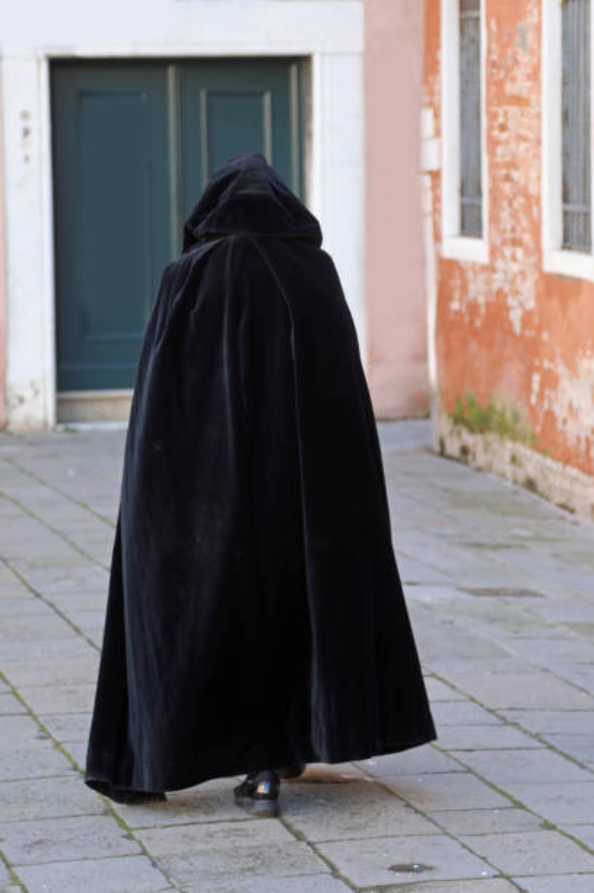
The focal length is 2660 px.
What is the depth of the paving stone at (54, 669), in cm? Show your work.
Edges: (0, 671), (96, 667)
Physical span ~ 32.5 cm
Span in pixels = sqrt((96 - 0)**2 + (671 - 667)**2) = 96 px
Depth = focal length * physical span / span in pixels = 2660 * 32.5 / 96 = 900.5 cm
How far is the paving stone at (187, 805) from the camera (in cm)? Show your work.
Edges: (110, 804), (236, 785)
Physical span ~ 33.1 cm
Span in pixels = sqrt((236 - 110)**2 + (804 - 785)**2) = 127 px
Depth = focal length * physical span / span in pixels = 2660 * 33.1 / 127 = 693.3 cm
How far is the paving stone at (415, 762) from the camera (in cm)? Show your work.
Edges: (353, 765), (449, 757)
Physical span ~ 27.4 cm
Span in pixels = sqrt((449 - 353)**2 + (765 - 757)**2) = 96 px
Depth = focal length * physical span / span in pixels = 2660 * 27.4 / 96 = 759.2 cm
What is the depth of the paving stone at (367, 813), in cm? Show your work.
Edges: (283, 819), (427, 820)
Physical span ~ 37.2 cm
Span in pixels = sqrt((427 - 283)**2 + (820 - 819)**2) = 144 px
Depth = focal length * physical span / span in pixels = 2660 * 37.2 / 144 = 687.2 cm
